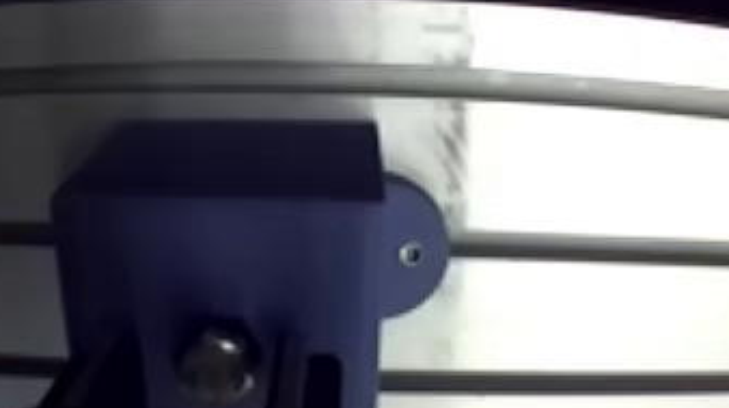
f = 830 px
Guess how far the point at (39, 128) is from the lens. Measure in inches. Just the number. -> 9.4
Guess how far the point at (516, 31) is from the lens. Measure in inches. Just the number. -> 9.1
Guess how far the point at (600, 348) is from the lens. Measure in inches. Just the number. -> 10.5
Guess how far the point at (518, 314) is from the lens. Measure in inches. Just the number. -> 10.3
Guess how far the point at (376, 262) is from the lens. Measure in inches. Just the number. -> 6.9
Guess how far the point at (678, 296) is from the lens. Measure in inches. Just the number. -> 10.2
